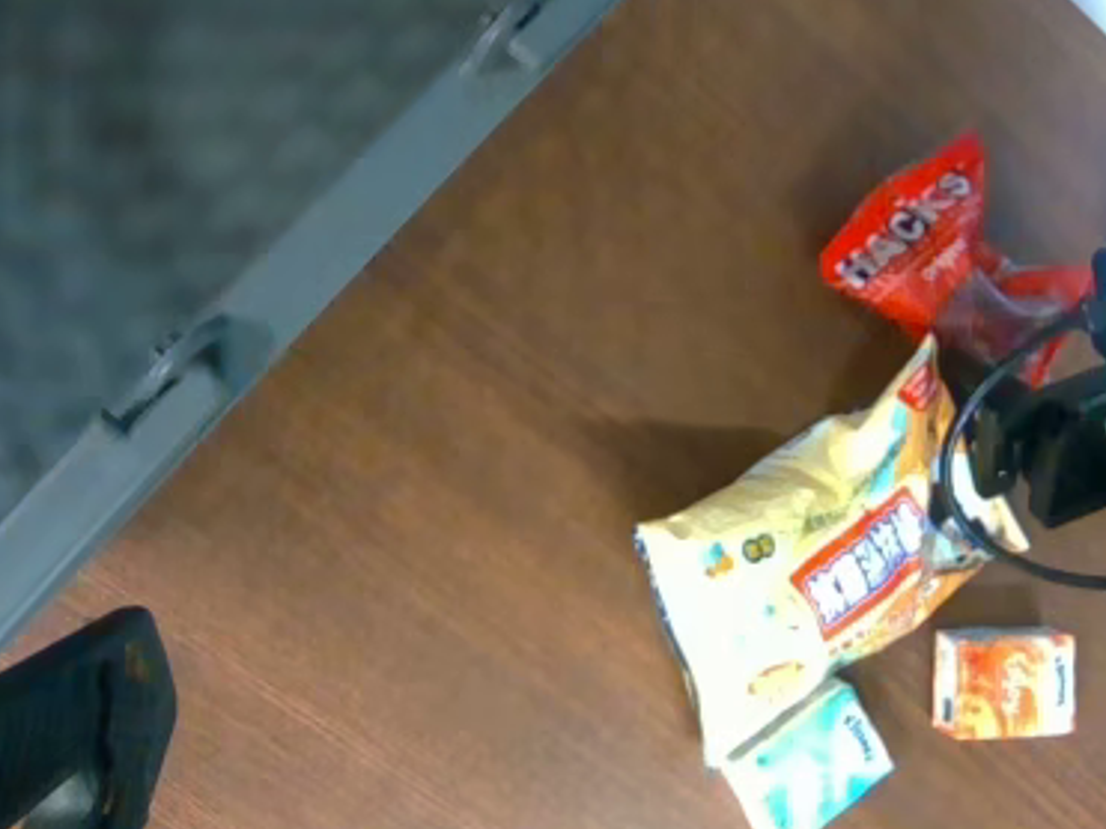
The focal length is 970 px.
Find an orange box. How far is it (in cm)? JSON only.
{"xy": [1003, 669], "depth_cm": 52.5}
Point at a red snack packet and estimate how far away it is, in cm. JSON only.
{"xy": [910, 263], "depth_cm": 51.1}
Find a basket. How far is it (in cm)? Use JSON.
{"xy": [129, 19], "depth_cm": 42.4}
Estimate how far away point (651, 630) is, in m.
0.486
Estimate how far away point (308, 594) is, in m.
0.443
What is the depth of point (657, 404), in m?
0.502
